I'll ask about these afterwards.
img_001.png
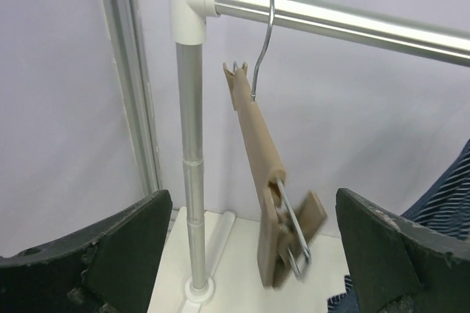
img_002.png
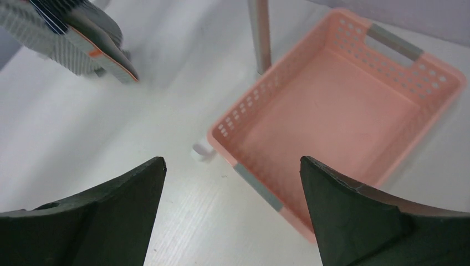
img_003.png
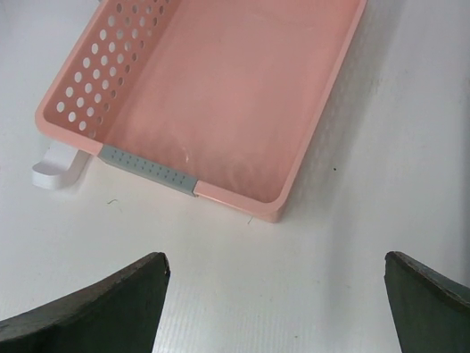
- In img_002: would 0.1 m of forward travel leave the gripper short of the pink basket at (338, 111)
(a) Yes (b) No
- (a)
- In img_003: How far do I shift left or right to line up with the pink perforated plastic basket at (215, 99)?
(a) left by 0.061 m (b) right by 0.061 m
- (a)
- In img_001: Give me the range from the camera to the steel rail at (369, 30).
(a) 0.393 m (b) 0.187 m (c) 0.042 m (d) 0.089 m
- (b)
